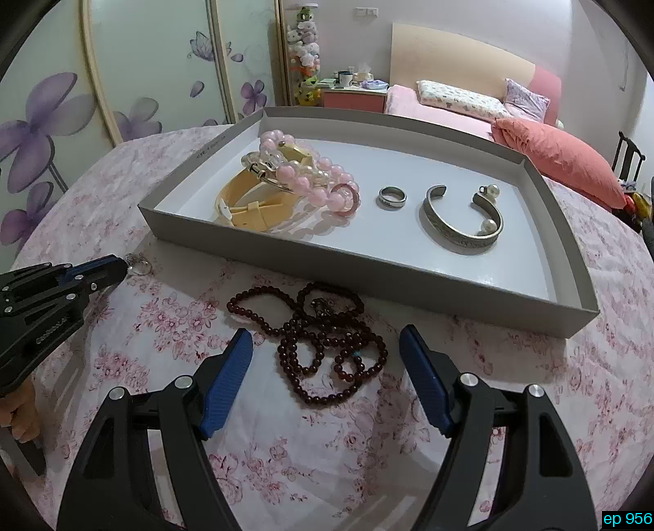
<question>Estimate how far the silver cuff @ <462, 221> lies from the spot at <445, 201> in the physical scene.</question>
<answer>0.024 m.</answer>
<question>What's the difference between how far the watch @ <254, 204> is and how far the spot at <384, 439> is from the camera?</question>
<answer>0.063 m.</answer>
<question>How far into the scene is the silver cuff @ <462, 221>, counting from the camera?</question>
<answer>0.175 m.</answer>
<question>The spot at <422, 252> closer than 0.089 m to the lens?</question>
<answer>No.</answer>
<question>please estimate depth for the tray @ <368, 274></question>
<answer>0.120 m.</answer>
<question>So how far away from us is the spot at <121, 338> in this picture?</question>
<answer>0.120 m.</answer>
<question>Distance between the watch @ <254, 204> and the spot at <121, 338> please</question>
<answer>0.129 m.</answer>
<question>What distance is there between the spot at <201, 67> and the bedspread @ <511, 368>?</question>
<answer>1.573 m.</answer>
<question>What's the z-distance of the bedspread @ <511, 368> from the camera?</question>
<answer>0.104 m.</answer>
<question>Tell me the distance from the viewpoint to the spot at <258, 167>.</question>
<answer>0.158 m.</answer>
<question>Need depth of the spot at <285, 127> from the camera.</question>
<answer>0.271 m.</answer>
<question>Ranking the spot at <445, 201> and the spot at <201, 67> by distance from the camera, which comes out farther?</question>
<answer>The spot at <201, 67>.</answer>
